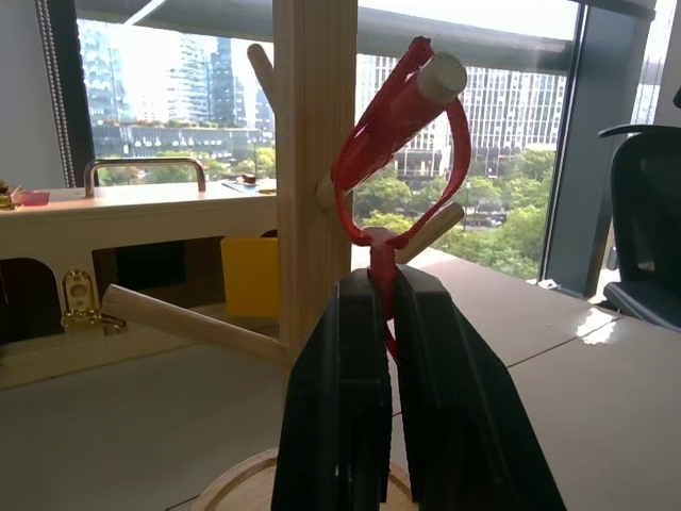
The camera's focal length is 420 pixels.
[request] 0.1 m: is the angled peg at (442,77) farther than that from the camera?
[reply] No.
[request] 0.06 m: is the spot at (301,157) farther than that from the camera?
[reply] Yes.
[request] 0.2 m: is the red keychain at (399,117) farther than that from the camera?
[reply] No.
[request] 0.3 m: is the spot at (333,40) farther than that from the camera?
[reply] No.
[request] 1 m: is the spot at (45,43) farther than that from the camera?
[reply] No.
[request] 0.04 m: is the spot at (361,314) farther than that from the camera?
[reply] Yes.
